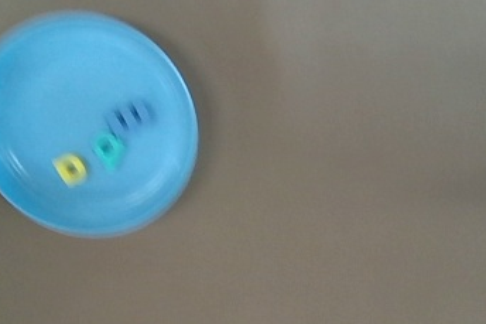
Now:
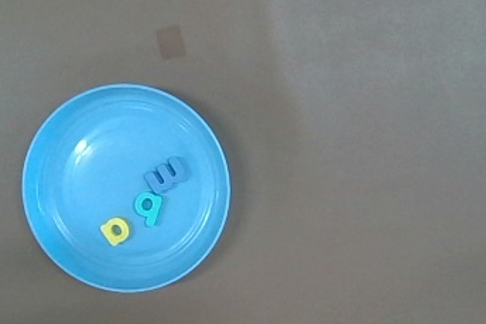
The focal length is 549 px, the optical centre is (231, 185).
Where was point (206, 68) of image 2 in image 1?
[186, 6]
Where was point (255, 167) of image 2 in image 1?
[224, 121]
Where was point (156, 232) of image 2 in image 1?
[114, 177]
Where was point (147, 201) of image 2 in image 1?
[107, 143]
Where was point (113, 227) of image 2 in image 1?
[68, 165]
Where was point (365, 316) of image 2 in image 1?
[311, 278]
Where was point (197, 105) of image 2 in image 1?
[171, 46]
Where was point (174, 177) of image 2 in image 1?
[138, 122]
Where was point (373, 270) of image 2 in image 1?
[327, 237]
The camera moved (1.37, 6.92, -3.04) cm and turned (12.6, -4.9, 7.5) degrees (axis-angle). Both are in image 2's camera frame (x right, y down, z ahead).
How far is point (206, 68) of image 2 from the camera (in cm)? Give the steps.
In image 1: (186, 6)
Lens distortion: small
Without the rotation = (186, 6) rotated by (-12.6, 4.9, -7.5) degrees = (220, 137)
Parallax in y = 137 - 68 = 69 px
Pixels from centre = 137 - 185 = -48 px
Depth = (focal length * move down - pixels from centre * move ahead) / parallax = (549 * 6.92 - (-48) * (-3.04)) / 69 = (3799.08 - 145.92) / 69 = 3653.16 / 69 = 52.9 cm
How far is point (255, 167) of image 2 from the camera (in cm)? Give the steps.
In image 1: (224, 121)
Lens distortion: small
Without the rotation = (224, 121) rotated by (-12.6, 4.9, -7.5) degrees = (271, 240)
Parallax in y = 240 - 167 = 73 px
Pixels from centre = 240 - 185 = 55 px
Depth = (focal length * move down - pixels from centre * move ahead) / parallax = (549 * 6.92 - 55 * (-3.04)) / 73 = (3799.08 - (-167.2)) / 73 = 3966.28 / 73 = 54.3 cm
